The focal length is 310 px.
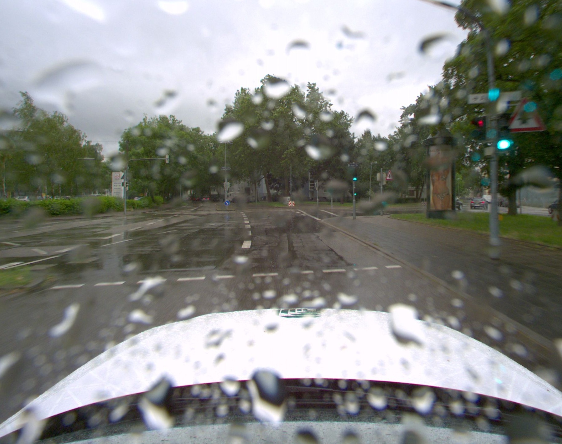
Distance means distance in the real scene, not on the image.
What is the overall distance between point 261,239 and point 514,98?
8.06 metres

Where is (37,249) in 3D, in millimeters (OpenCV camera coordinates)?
(-7417, 804, 9748)

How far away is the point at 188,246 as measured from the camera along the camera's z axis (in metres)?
9.53

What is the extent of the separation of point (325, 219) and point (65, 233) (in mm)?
20917

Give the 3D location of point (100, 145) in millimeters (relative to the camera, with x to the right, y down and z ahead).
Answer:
(-34843, -14803, 59469)

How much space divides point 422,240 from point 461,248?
191 cm

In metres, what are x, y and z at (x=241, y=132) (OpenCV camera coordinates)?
(-6.03, -13.56, 46.04)

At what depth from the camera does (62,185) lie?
4751 centimetres

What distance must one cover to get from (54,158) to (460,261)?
38.5m

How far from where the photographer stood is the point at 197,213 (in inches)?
1134

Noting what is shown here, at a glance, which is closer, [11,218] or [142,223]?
[142,223]

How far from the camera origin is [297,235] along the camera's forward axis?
459 inches

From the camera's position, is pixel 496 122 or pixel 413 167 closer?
pixel 496 122

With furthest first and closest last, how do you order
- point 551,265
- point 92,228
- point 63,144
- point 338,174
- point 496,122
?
point 338,174 > point 63,144 > point 92,228 > point 496,122 > point 551,265

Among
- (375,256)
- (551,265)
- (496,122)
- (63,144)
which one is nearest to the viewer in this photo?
(551,265)

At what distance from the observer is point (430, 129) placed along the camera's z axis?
14296mm

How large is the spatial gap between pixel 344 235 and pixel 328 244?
6.60 feet

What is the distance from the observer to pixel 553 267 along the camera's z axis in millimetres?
5708

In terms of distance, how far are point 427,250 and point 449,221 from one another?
19.8 feet

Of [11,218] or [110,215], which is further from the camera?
[110,215]

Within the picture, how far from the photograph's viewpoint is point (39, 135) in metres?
31.4

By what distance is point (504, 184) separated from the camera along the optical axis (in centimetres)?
2027

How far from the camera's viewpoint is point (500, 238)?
360 inches
